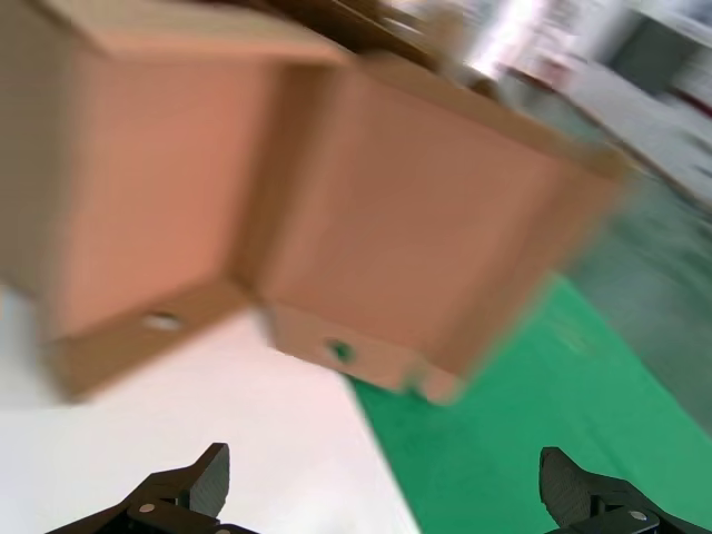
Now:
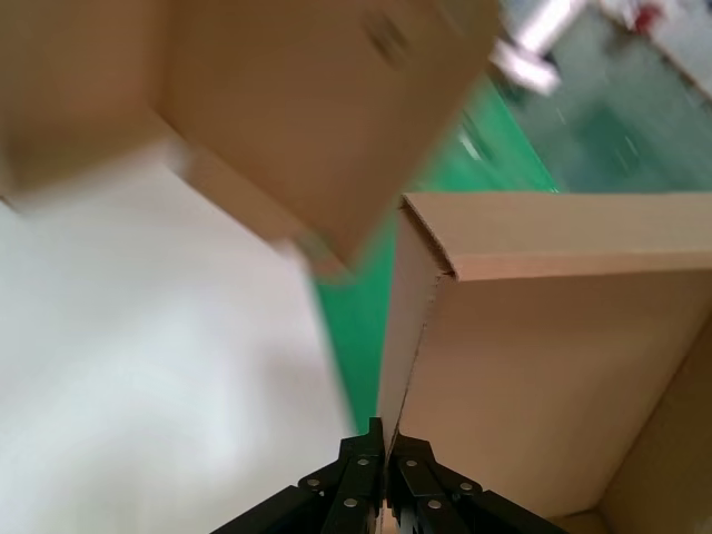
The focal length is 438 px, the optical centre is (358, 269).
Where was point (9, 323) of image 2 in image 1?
[55, 423]
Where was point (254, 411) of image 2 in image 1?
[305, 480]
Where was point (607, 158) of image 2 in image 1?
hidden
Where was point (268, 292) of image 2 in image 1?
[294, 358]
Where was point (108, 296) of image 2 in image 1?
[146, 383]
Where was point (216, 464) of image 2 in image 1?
out of view
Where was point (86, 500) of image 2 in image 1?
out of view
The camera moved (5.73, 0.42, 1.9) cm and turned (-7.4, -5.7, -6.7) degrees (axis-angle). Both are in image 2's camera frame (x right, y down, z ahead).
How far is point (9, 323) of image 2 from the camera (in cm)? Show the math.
In image 1: (55, 423)
Lens distortion: small
With the camera's turn undone = (55, 423) rotated by (7.4, 5.7, 6.7) degrees = (112, 324)
Shift in x = 112 - 9 = 103 px
Pixels from centre = 112 - 358 = -246 px
Depth = (focal length · move right - pixels from centre · move ahead) / shift = (438 · 5.73 - (-246) · 1.9) / 103 = (2509.74 - (-467.4)) / 103 = 2977.14 / 103 = 28.9 cm
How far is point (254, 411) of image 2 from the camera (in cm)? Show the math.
In image 1: (305, 480)
Lens distortion: small
With the camera's turn undone = (305, 480) rotated by (7.4, 5.7, 6.7) degrees = (331, 408)
Shift in x = 331 - 254 = 77 px
Pixels from centre = 331 - 358 = -27 px
Depth = (focal length · move right - pixels from centre · move ahead) / shift = (438 · 5.73 - (-27) · 1.9) / 77 = (2509.74 - (-51.3)) / 77 = 2561.04 / 77 = 33.3 cm
